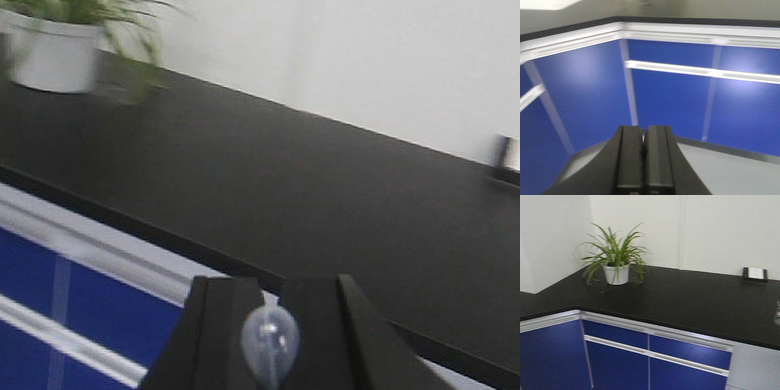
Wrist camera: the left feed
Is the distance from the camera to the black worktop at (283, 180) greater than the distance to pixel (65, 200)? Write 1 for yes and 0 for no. 1
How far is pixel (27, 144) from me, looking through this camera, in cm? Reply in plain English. In this image, the depth of pixel (27, 144) is roughly 87.5 cm.
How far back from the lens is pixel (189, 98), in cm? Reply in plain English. The estimated depth of pixel (189, 98) from the camera is 125.2 cm.
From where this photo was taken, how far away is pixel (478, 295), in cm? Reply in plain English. Looking through the camera, pixel (478, 295) is about 69.2 cm away.
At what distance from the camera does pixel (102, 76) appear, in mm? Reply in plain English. Pixel (102, 76) has a depth from the camera of 1296 mm.
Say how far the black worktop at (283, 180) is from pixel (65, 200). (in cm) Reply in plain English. In the real scene, the black worktop at (283, 180) and pixel (65, 200) are separated by 32.0 cm, point to point.
